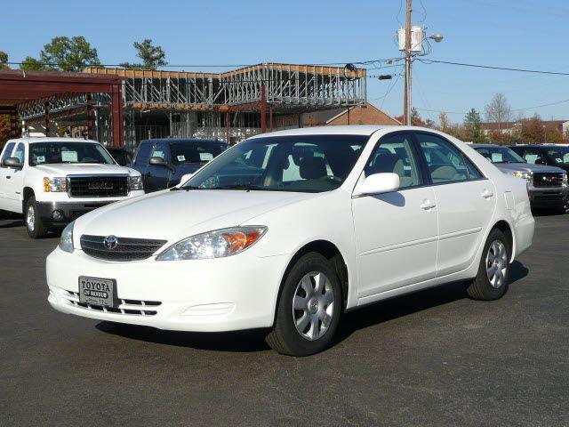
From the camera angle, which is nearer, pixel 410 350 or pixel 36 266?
pixel 410 350

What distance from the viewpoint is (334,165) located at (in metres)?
6.21

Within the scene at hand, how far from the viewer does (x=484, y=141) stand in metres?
71.5

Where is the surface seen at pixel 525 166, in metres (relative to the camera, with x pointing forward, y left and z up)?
(18.45, -5.53, 1.07)

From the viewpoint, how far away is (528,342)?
19.4 feet

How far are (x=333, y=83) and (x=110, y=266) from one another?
54.6 metres

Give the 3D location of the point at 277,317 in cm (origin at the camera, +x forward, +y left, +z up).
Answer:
(526, 4, -68)

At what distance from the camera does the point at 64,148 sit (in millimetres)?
14648

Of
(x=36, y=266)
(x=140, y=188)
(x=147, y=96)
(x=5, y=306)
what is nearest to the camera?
(x=5, y=306)

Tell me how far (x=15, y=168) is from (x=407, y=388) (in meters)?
11.4

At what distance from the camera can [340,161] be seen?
6230 mm

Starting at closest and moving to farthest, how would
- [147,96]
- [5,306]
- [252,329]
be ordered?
[252,329] < [5,306] < [147,96]

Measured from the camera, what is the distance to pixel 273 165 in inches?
254

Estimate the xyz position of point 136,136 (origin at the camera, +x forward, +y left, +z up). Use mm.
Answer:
(60156, 11063, 5748)

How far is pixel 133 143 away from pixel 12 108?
22.3m

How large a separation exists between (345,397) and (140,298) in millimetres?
1467

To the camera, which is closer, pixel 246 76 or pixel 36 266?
pixel 36 266

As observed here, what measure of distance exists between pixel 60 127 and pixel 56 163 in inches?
2149

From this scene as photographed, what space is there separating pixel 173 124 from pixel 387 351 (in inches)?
2139

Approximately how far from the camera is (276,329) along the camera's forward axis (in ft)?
17.3

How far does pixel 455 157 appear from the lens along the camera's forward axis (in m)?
7.27

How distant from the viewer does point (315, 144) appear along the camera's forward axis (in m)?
6.50

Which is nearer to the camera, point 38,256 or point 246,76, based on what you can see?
point 38,256
